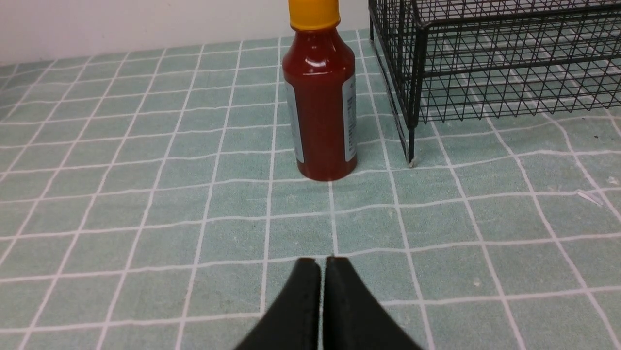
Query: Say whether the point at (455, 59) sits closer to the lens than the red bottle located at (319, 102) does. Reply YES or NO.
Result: NO
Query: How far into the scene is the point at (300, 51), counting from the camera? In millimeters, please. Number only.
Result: 295
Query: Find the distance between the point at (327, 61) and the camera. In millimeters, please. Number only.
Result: 294
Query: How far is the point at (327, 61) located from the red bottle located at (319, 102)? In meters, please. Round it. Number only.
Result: 0.03
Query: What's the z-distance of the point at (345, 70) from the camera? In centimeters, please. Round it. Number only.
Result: 30
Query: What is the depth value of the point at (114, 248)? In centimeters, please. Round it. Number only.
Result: 33
